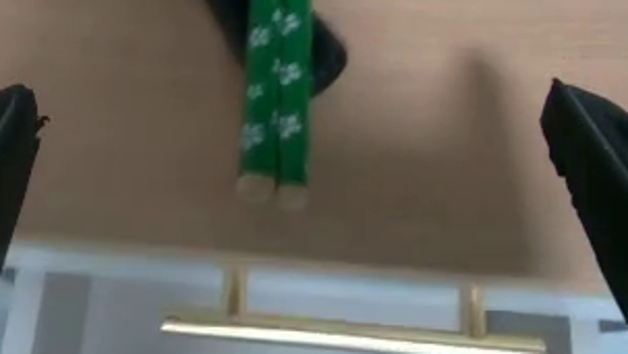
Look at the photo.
In this photo, does pixel (490, 288) lie less than 38cm from the point the shot was taken from?
Yes
Where along the depth axis is pixel (187, 114), counting from the camera?
16.4cm, roughly.
Give me the depth of pixel (527, 158).
Roughly 17.3cm.
